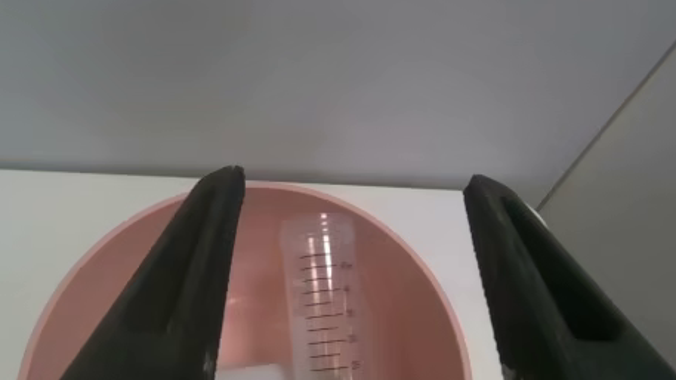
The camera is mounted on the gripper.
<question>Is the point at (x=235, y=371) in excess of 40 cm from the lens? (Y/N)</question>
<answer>N</answer>
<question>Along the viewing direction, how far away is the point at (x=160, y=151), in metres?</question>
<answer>Approximately 0.273 m</answer>
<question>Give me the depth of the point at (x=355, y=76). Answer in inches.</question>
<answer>Approximately 9.4 in</answer>
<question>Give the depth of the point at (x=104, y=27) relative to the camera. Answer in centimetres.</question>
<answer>Approximately 20.8 cm</answer>
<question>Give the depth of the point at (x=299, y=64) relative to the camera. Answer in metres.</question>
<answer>Approximately 0.231 m</answer>
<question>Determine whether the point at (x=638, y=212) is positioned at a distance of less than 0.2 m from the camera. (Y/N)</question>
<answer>N</answer>
